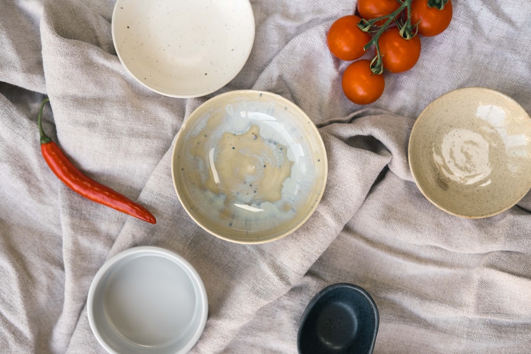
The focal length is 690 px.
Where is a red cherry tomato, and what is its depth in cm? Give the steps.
Position in the image: (347, 38)
Opposite edges: (345, 16), (348, 60)
Size in the image = sqrt((348 - 345)^2 + (60 - 16)^2) = 44 px
Real size ≈ 3.3 cm
Depth = focal length * real size / size in the image = 690 * 3.3 / 44 = 51.8 cm
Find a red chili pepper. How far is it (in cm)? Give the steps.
Position in the image: (85, 181)
Opposite edges: (37, 122), (154, 223)
Size in the image = sqrt((154 - 37)^2 + (223 - 122)^2) = 155 px
Real size ≈ 11.5 cm
Depth = focal length * real size / size in the image = 690 * 11.5 / 155 = 51.2 cm
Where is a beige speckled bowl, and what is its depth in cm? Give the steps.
Position in the image: (249, 166)
Opposite edges: (179, 131), (319, 200)
Size in the image = sqrt((319 - 179)^2 + (200 - 131)^2) = 156 px
Real size ≈ 11.7 cm
Depth = focal length * real size / size in the image = 690 * 11.7 / 156 = 51.7 cm
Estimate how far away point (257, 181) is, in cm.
51.8
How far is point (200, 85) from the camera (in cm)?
52.6
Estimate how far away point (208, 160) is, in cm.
51.8
